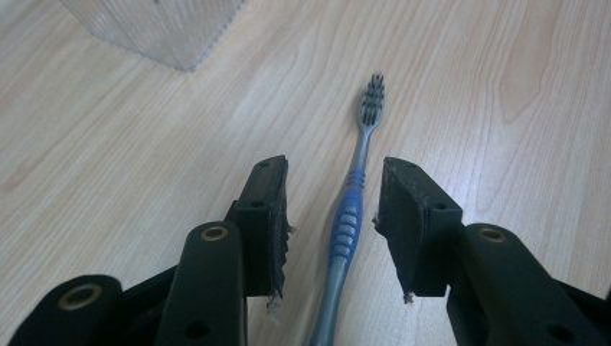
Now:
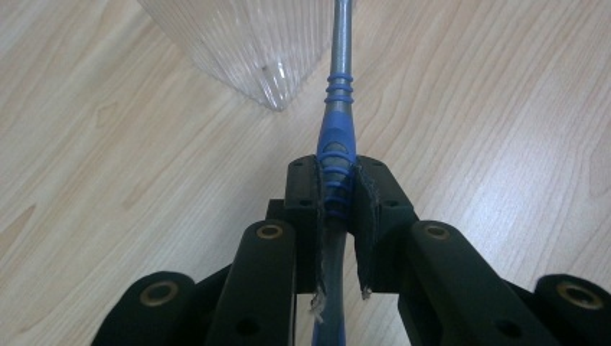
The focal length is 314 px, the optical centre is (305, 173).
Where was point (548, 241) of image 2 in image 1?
[474, 167]
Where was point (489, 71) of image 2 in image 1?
[398, 21]
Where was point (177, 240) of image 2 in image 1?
[74, 218]
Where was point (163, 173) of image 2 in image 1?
[56, 147]
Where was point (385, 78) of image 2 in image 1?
[299, 33]
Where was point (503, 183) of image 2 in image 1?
[425, 119]
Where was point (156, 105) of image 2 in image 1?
[48, 78]
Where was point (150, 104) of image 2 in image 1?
[40, 77]
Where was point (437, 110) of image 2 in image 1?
[353, 58]
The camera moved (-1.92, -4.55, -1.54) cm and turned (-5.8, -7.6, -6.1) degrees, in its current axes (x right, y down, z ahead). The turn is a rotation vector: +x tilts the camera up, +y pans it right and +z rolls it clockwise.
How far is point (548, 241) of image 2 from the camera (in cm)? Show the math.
Same point in image 1: (474, 167)
Lens distortion: small
With the camera's turn undone = (474, 167) rotated by (5.8, 7.6, 6.1) degrees = (534, 155)
Shift in y = 155 - 241 = -86 px
Pixels from centre = 155 - 173 = -18 px
Depth = (focal length × move down - pixels from centre × move ahead) / shift = (314 × (-4.55) - (-18) × (-1.54)) / (-86) = (-1428.7 - 27.72) / (-86) = -1456.42 / (-86) = 16.9 cm
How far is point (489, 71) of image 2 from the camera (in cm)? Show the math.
Same point in image 1: (398, 21)
Lens distortion: small
With the camera's turn undone = (398, 21) rotated by (5.8, 7.6, 6.1) degrees = (472, -16)
Shift in y = -16 - 71 = -87 px
Pixels from centre = -16 - 173 = -189 px
Depth = (focal length × move down - pixels from centre × move ahead) / shift = (314 × (-4.55) - (-189) × (-1.54)) / (-87) = (-1428.7 - 291.06) / (-87) = -1719.76 / (-87) = 19.8 cm
